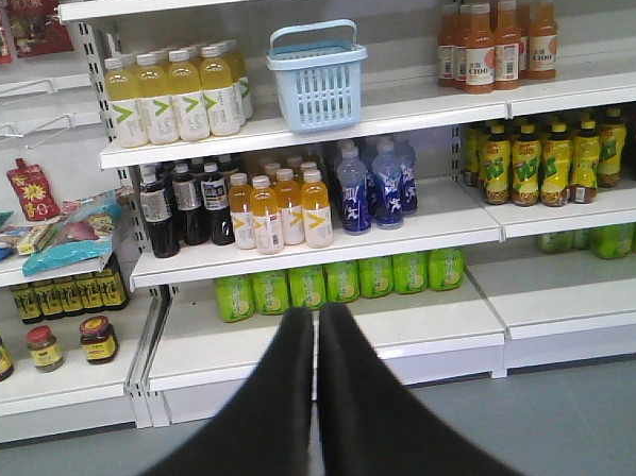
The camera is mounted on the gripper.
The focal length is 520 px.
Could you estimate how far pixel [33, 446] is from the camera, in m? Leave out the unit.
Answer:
1.35
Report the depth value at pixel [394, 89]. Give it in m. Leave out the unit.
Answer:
1.38
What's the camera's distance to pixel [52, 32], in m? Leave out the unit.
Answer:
1.24
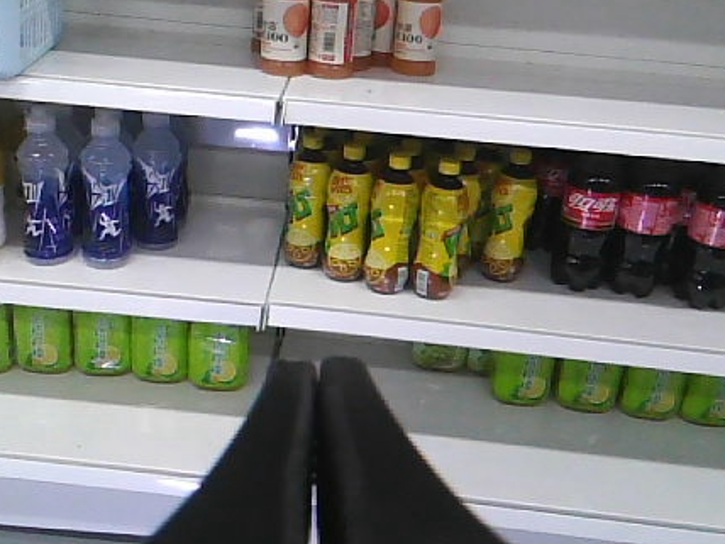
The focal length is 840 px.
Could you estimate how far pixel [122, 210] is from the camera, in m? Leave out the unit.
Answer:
1.20
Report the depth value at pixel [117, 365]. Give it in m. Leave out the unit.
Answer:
1.40
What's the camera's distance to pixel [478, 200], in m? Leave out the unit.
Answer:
1.23
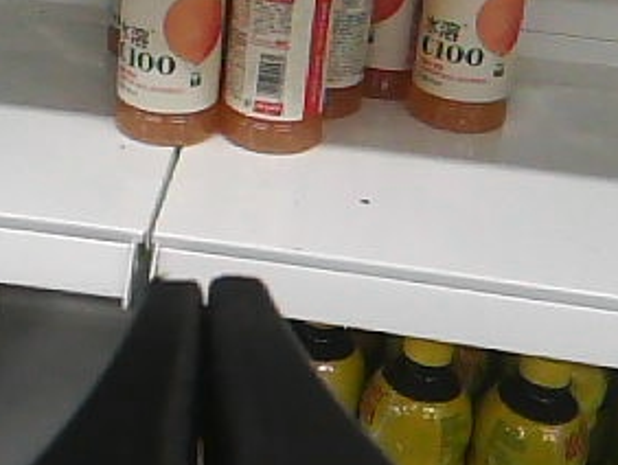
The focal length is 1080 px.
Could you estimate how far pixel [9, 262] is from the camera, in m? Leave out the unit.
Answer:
0.56
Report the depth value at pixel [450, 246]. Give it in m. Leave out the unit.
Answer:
0.59
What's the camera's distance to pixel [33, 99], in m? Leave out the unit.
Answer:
0.68
